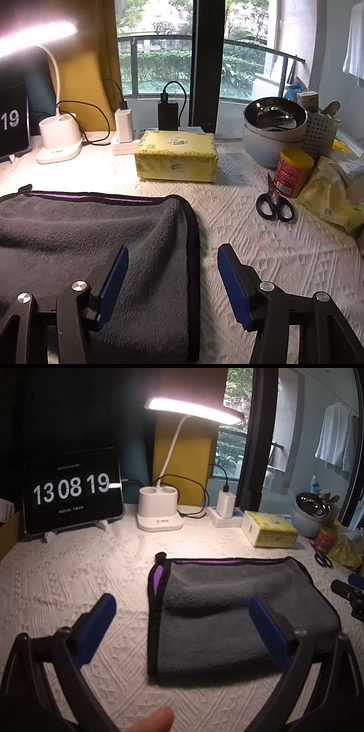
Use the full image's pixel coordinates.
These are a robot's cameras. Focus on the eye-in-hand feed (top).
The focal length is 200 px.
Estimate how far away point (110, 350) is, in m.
0.109
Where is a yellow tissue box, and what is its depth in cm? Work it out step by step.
Pixel: (177, 154)
Opposite edges: (134, 154), (217, 158)
Apparent span = sqrt((217 - 134)^2 + (158 - 154)^2) = 83 px
Actual span ≈ 11.8 cm
Depth = focal length * actual span / apparent span = 200 * 11.8 / 83 = 28.4 cm
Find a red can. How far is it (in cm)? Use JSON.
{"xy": [293, 171], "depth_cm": 24.9}
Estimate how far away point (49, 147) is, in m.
0.371
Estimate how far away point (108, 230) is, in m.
0.204
